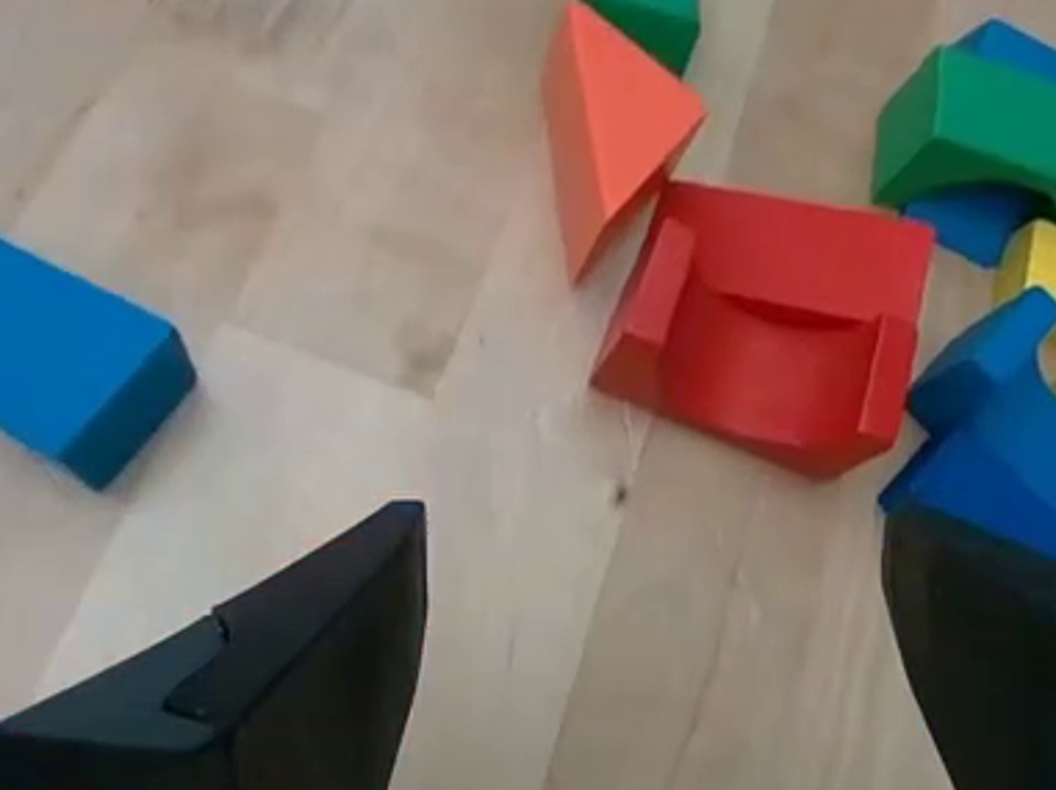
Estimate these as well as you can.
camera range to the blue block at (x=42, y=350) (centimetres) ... 16
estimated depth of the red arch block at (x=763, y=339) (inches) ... 8
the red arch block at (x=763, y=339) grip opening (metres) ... 0.06
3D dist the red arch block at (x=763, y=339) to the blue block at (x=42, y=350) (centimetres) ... 14
